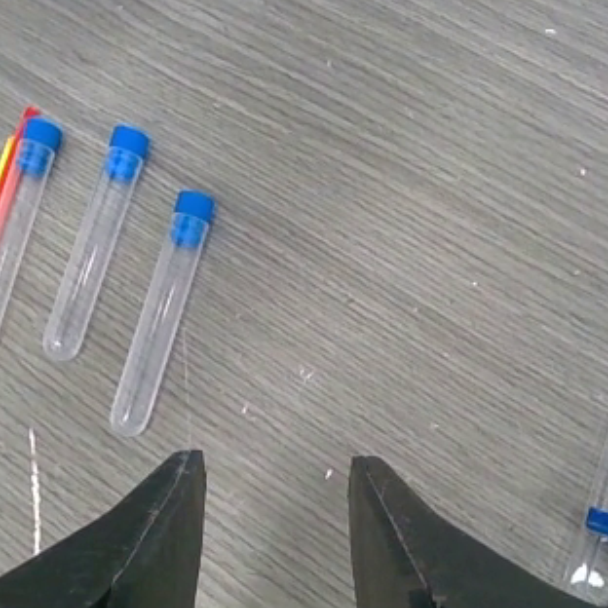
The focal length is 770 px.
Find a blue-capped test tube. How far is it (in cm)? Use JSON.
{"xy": [193, 207], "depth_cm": 25.6}
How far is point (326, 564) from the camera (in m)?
0.239
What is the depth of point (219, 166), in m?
0.270
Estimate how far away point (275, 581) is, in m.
0.239
